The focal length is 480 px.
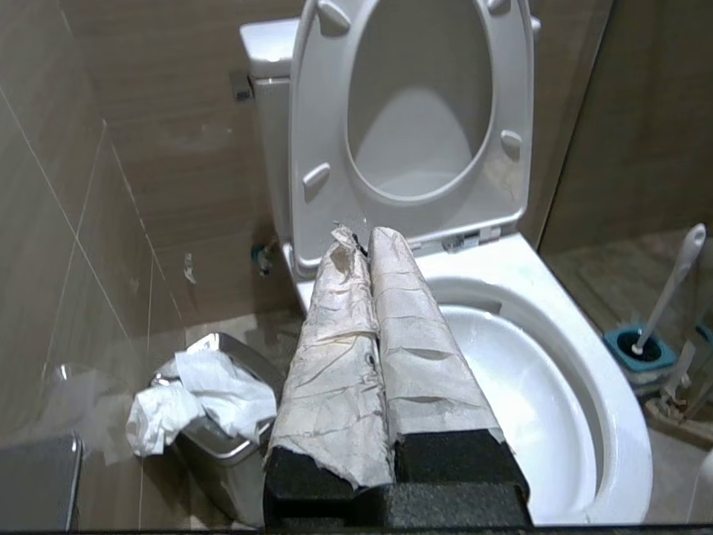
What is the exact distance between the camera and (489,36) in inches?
25.65

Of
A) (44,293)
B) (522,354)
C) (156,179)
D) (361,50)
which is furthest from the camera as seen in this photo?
(156,179)

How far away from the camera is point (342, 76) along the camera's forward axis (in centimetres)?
61.6

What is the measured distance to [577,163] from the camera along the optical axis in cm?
116.2

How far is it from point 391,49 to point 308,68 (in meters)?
0.114

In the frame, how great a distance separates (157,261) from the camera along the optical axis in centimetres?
110.1

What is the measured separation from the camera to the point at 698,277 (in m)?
0.885

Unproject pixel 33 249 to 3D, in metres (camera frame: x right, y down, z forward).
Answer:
(-0.342, -0.019, 0.485)

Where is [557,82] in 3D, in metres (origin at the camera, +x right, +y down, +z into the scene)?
(0.425, -0.394, 1.069)

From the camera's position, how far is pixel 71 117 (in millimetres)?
687

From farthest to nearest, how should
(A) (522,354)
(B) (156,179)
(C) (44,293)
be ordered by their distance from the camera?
1. (B) (156,179)
2. (A) (522,354)
3. (C) (44,293)

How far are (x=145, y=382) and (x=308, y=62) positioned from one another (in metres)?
0.587

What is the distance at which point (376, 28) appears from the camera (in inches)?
23.92

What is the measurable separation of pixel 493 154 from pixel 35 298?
641mm

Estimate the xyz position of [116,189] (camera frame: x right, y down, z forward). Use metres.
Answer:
(-0.446, -0.145, 0.865)

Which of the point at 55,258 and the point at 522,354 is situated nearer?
the point at 55,258

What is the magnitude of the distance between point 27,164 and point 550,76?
987 mm

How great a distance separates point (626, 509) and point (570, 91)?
87.5cm

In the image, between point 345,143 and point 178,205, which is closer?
point 345,143

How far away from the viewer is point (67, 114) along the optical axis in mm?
667

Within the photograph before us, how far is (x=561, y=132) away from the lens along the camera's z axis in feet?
3.773

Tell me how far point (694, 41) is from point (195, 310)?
126.1cm
